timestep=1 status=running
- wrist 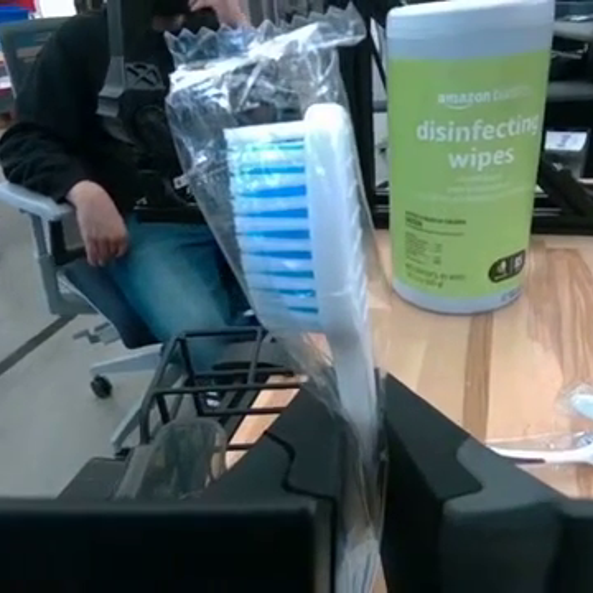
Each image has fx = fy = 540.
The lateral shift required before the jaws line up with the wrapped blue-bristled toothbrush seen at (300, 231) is 0.010 m left.
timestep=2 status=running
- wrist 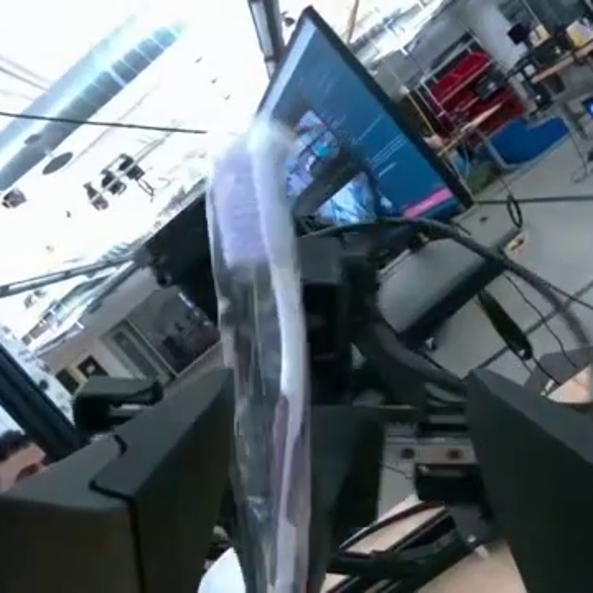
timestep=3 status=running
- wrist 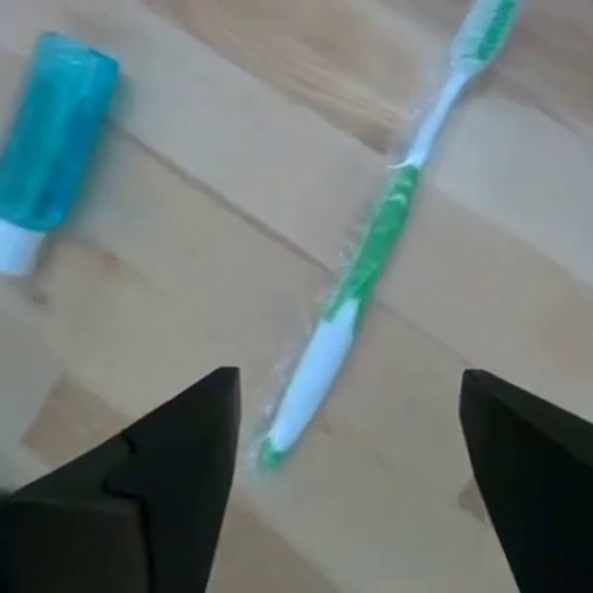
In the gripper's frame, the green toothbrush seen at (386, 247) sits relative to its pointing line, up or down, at 0.006 m up.
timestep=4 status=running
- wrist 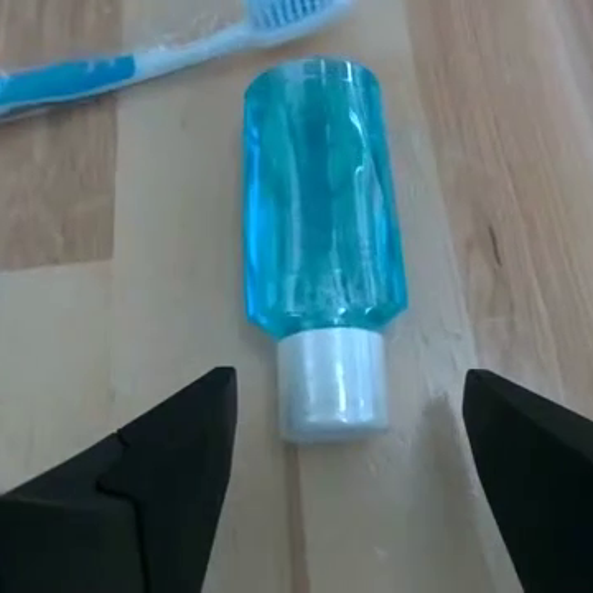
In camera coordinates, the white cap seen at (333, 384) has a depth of 0.103 m.
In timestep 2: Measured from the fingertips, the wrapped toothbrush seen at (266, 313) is 0.034 m away.
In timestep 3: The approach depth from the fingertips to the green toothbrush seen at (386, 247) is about 0.087 m.
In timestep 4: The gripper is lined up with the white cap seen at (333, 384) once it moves 0.004 m left and 0.004 m up.
